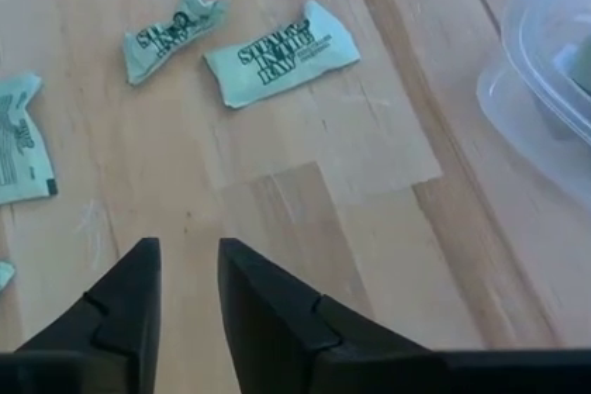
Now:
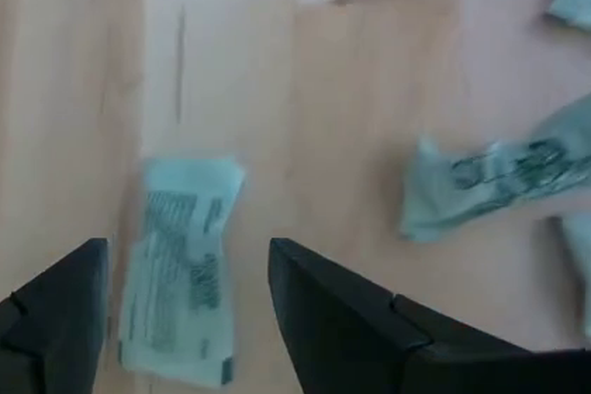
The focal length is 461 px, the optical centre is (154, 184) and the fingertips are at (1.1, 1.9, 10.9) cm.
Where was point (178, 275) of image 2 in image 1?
[8, 137]
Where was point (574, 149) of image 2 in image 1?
[190, 14]
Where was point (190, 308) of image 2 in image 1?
[18, 152]
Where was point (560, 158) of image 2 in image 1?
[188, 21]
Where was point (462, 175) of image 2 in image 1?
[142, 40]
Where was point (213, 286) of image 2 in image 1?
[28, 136]
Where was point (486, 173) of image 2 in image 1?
[152, 35]
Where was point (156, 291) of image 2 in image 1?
out of view
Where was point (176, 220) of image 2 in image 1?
[2, 109]
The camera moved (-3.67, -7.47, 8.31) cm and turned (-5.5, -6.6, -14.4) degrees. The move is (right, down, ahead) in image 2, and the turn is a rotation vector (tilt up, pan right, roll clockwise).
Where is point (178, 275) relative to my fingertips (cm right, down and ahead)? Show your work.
Match in image 1: (8, 137)
Lens distortion: small
With the camera's turn undone = (8, 137) rotated by (5.5, 6.6, 14.4) degrees = (83, 66)
Disparity in y = 66 - 275 = -209 px
Pixels from centre = 66 - 184 = -118 px
Depth = (focal length * move down - pixels from centre * move ahead) / disparity = (461 * (-7.47) - (-118) * 8.31) / (-209) = (-3443.67 - (-980.58)) / (-209) = -2463.09 / (-209) = 11.8 cm
Right of the camera = (x - centre x) * depth / focal length = (178 - 154) * 11.8 / 461 = 0.6 cm
Down from the camera = (y - centre y) * depth / focal length = (275 - 184) * 11.8 / 461 = 2.3 cm
Offset = (right, down, depth) - fingertips = (0.6, 2.3, 11.8) - (1.1, 1.9, 10.9) = (-0.5, 0.4, 0.9) cm
Would the fingertips close on that exact spot? maybe
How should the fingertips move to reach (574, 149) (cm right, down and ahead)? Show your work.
Match in image 1: (190, 14)
Lens distortion: small
With the camera's turn undone = (190, 14) rotated by (5.5, 6.6, 14.4) degrees = (296, -20)
Disparity in x = 296 - 574 = -278 px
Pixels from centre = 296 - 154 = 142 px
Depth = (focal length * move right - pixels from centre * move ahead) / disparity = (461 * (-3.67) - 142 * 8.31) / (-278) = (-1691.87 - 1180.02) / (-278) = -2871.89 / (-278) = 10.3 cm
Right of the camera = (x - centre x) * depth / focal length = (574 - 154) * 10.3 / 461 = 9.4 cm
Down from the camera = (y - centre y) * depth / focal length = (149 - 184) * 10.3 / 461 = -0.8 cm
Offset = (right, down, depth) - fingertips = (9.4, -0.8, 10.3) - (1.1, 1.9, 10.9) = (8.3, -2.7, -0.6) cm
Would the fingertips close on that exact spot? no
